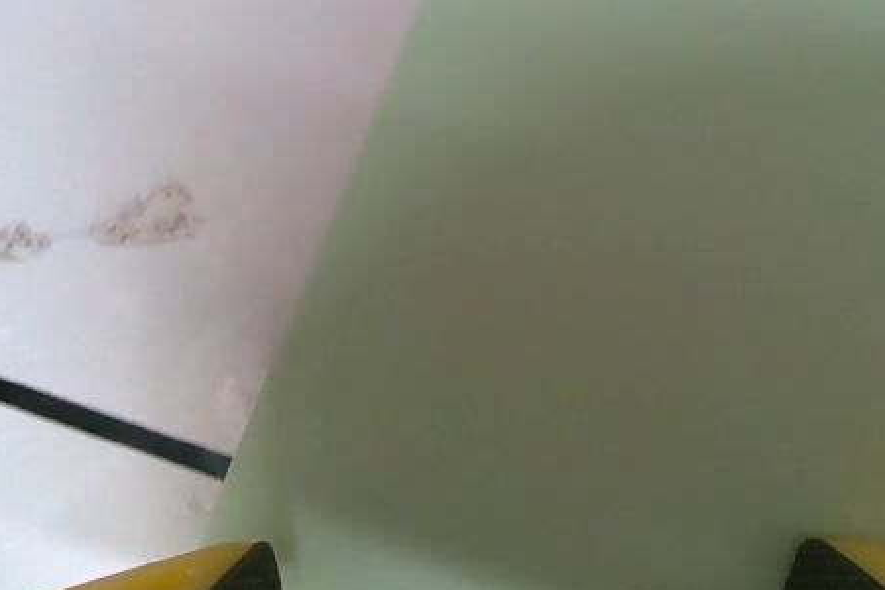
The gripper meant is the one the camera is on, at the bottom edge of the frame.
Work out whether, in its camera frame, the gripper shifts up or down to point straight at the pale mint-green paper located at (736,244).
Answer:
up
From the jaws, how far left or right is the pale mint-green paper?
Answer:
21 mm right
How far must you still advance to be level with the pale mint-green paper?
Answer:
11 mm
